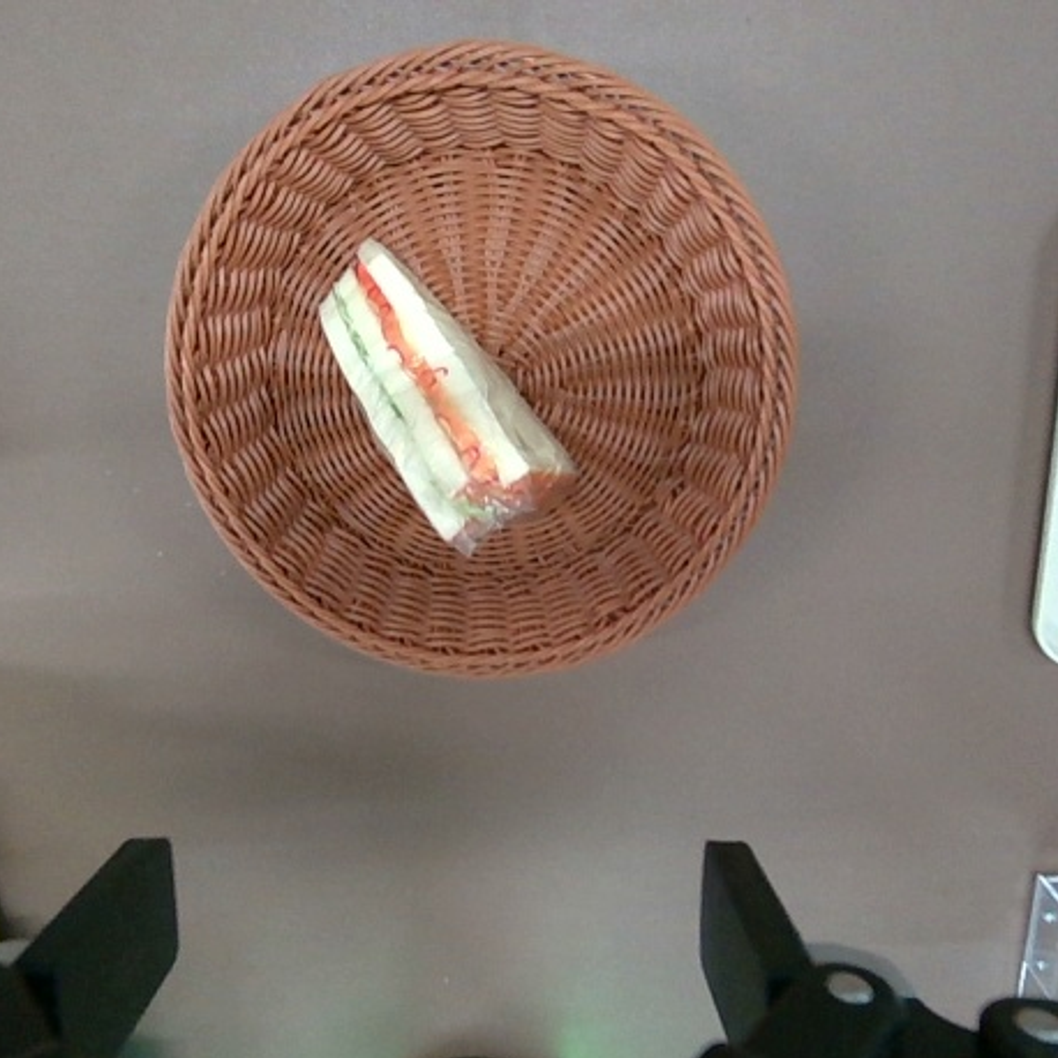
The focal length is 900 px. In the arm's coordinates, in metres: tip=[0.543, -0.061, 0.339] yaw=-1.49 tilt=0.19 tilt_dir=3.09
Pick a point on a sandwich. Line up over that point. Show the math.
Sandwich: at (442, 398)
Spot straight below the gripper: (490, 516)
Offset right in the picture ~ -0.021 m
Offset up in the picture ~ 0.042 m
Picture right, in the arm's axes = (cos(yaw), sin(yaw)) = (cos(-1.49), sin(-1.49)) = (0.081, -0.997)
Picture up, in the arm's axes = (-sin(yaw), cos(yaw)) = (0.997, 0.081)
Move = offset right * picture right + offset up * picture up = -0.021 * (0.081, -0.997) + 0.042 * (0.997, 0.081) = (0.040, 0.024) m
Target = tip + move = (0.543, -0.061) + (0.040, 0.024) = (0.583, -0.037) m
Distance to move = sqrt(0.040**2 + 0.024**2) = 0.047 m
Lined up before moving (within 0.02 m)? 0.047 >= 0.02, so no
